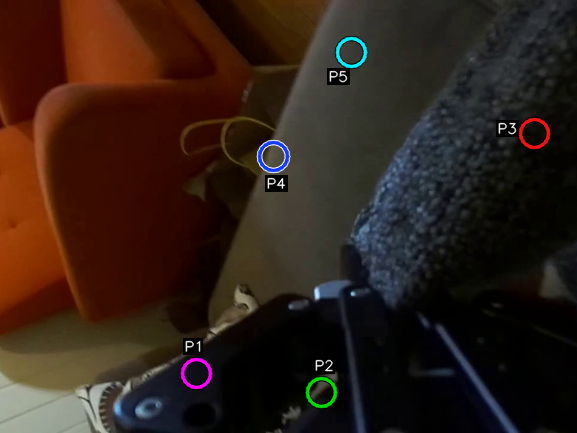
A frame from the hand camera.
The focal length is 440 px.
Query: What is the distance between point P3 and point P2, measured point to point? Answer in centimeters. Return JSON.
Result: {"result_cm": 7.8}
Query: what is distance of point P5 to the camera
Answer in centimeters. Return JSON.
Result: {"result_cm": 48.4}
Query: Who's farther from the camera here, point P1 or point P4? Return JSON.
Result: {"result": "point P4"}
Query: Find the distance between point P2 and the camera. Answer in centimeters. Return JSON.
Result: {"result_cm": 9.2}
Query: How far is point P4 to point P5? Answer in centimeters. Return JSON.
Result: {"result_cm": 20.0}
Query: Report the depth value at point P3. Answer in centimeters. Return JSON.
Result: {"result_cm": 10.6}
